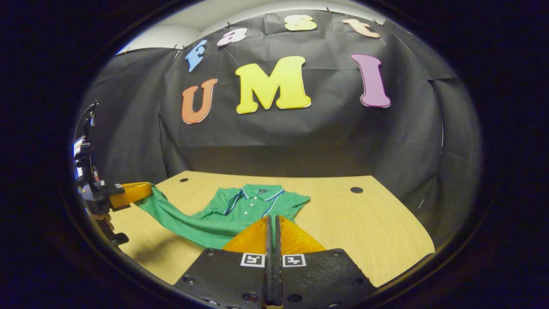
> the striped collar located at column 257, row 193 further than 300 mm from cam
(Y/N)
Y
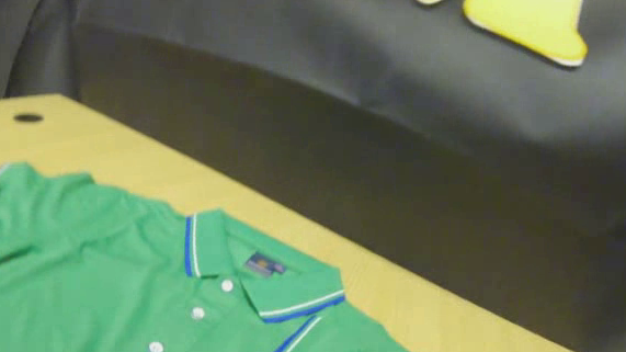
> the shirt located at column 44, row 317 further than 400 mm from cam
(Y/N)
N
